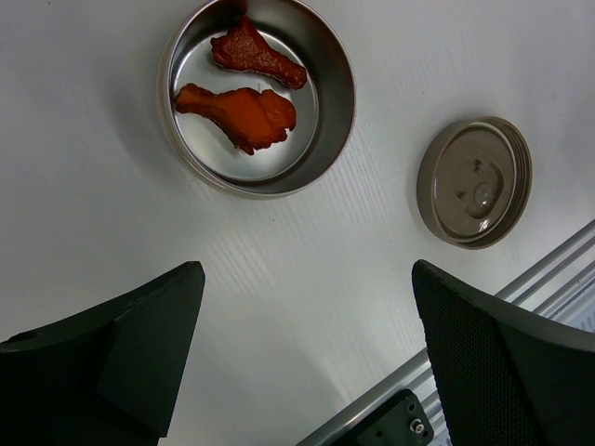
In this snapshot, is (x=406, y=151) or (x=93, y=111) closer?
(x=93, y=111)

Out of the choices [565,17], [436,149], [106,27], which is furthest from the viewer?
[565,17]

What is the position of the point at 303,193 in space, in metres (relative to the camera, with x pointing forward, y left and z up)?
(0.275, -0.001, 0.022)

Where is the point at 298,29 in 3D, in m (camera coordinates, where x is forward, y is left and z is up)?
(0.221, 0.002, 0.119)

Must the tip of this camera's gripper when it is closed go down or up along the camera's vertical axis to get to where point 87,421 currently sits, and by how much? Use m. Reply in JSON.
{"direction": "down", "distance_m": 0.022}

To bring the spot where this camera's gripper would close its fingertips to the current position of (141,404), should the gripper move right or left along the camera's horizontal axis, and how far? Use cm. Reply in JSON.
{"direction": "left", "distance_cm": 4.4}

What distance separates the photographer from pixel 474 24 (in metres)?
0.30

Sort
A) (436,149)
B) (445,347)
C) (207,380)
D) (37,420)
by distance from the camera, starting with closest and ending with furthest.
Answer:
(37,420) < (445,347) < (207,380) < (436,149)

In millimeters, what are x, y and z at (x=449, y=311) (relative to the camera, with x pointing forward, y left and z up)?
(109, -44, -27)

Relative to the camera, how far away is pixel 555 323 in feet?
0.27

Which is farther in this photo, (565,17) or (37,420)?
(565,17)

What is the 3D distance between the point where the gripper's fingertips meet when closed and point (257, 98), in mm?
124

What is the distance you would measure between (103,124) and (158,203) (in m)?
0.06

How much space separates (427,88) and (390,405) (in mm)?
289

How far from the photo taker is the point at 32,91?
20.3cm

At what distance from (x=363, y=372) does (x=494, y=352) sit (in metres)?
0.27

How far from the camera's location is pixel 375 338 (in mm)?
325

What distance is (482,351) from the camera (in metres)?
0.09

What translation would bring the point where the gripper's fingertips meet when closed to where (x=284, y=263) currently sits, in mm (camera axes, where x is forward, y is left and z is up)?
(131, 14, -12)

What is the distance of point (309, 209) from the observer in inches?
10.97

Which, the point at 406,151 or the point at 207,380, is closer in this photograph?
the point at 207,380

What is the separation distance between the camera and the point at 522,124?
1.120 feet

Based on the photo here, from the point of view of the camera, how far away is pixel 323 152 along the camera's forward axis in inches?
9.58

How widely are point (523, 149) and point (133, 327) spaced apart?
35.4 centimetres

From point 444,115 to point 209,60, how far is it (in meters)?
0.20

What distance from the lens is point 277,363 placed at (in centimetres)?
29.4

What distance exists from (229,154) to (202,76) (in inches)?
2.02
